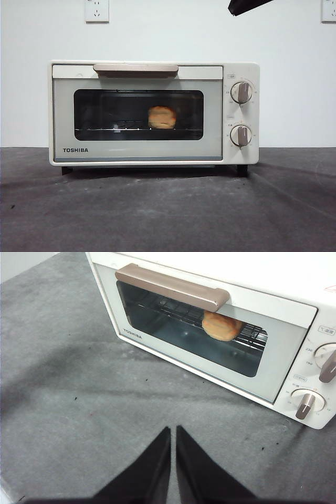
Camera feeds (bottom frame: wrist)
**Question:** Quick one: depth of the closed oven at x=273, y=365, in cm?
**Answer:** Approx. 27.2 centimetres

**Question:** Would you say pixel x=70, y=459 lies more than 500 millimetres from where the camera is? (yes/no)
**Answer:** No

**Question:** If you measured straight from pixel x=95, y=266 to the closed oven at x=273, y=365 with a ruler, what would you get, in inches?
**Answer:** Approx. 11.0 inches

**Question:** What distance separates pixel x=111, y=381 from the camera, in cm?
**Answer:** Approx. 41.9 centimetres

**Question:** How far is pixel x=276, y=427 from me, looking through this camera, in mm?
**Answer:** Approx. 343 millimetres

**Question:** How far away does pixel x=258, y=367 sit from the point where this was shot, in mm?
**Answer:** Approx. 291 millimetres

